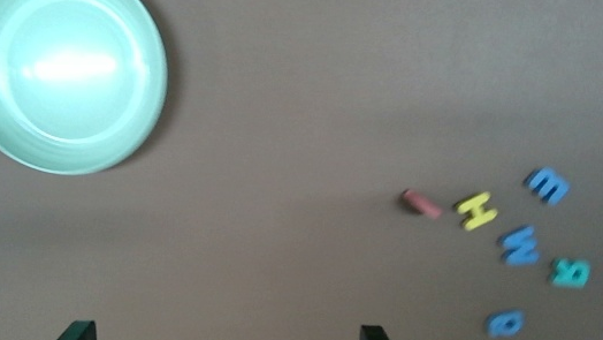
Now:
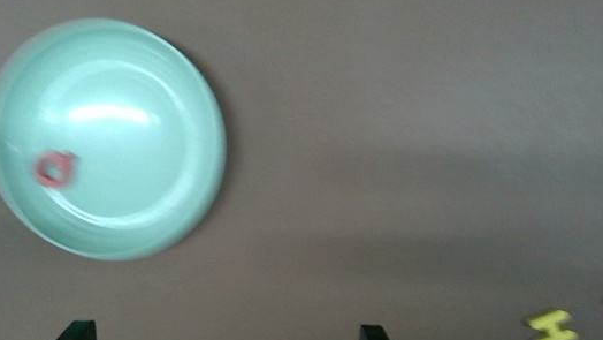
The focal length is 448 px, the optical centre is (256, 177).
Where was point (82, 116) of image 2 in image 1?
[39, 49]
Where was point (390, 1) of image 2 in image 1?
out of view
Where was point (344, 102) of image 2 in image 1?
[276, 16]
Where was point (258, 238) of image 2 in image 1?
[209, 148]
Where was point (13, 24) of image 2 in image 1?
out of view
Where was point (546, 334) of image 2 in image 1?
[471, 216]
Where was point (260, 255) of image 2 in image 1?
[212, 163]
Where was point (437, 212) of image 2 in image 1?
[368, 113]
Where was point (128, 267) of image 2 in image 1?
[96, 184]
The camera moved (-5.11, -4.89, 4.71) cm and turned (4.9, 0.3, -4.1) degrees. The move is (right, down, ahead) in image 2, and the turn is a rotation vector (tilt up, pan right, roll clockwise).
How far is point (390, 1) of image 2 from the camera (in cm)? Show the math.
Match in image 1: out of view, so can't triangulate
Depth ≈ 38.3 cm
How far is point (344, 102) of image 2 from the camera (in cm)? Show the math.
Match in image 1: (276, 16)
Lens distortion: small
With the camera's turn undone = (276, 16) rotated by (-4.9, -0.3, 4.1) degrees = (283, 60)
Disparity in x = 283 - 344 = -61 px
Pixels from centre = 283 - 256 = 27 px
Depth = (focal length * move right - pixels from centre * move ahead) / disparity = (448 * (-5.11) - 27 * 4.71) / (-61) = (-2289.28 - 127.17) / (-61) = -2416.45 / (-61) = 39.6 cm
